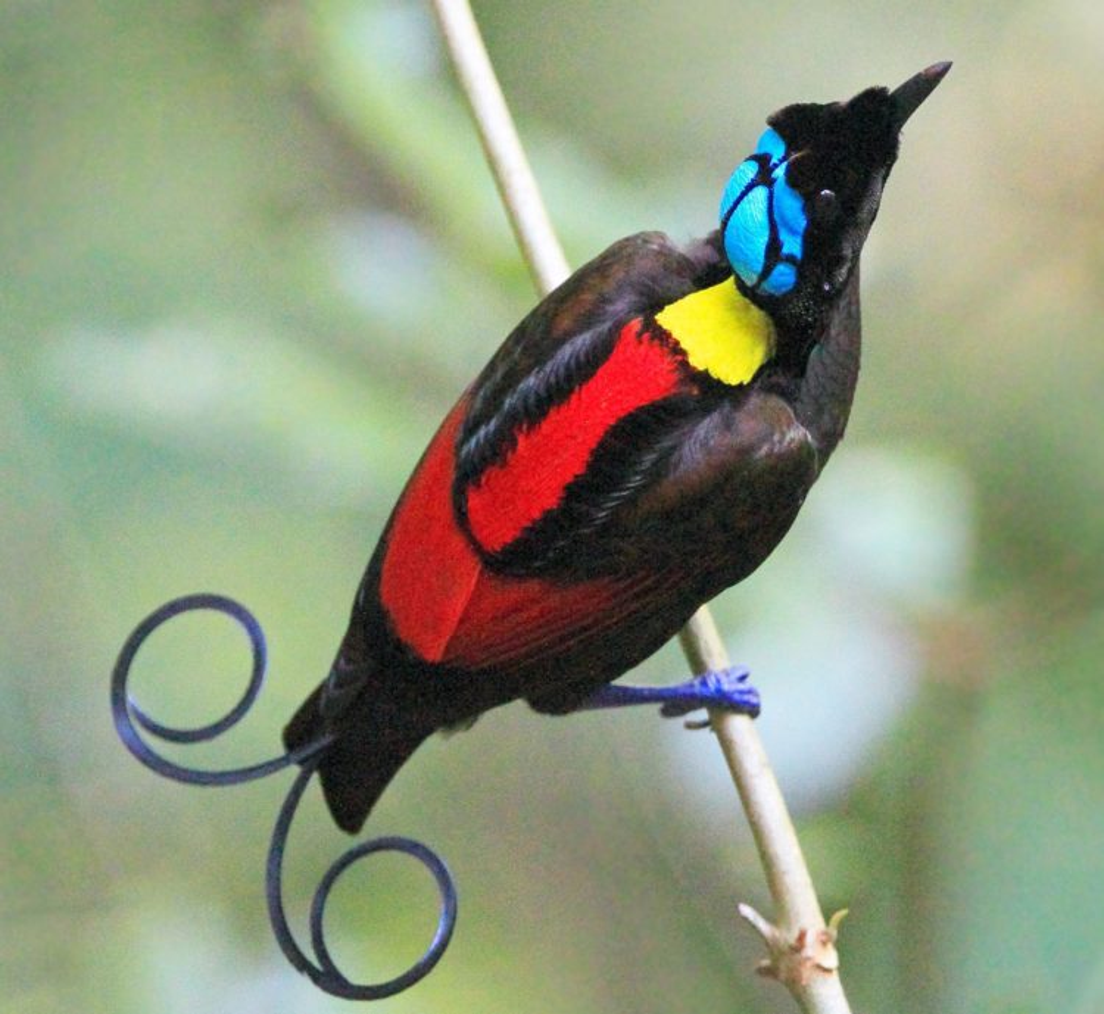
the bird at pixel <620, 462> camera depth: 0.364 metres
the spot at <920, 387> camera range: 0.517 metres
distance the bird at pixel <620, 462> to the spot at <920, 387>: 0.170 metres
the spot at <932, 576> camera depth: 0.476 metres
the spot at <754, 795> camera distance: 0.385 metres
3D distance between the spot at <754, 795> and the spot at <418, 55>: 0.214 metres
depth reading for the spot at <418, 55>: 0.524 metres
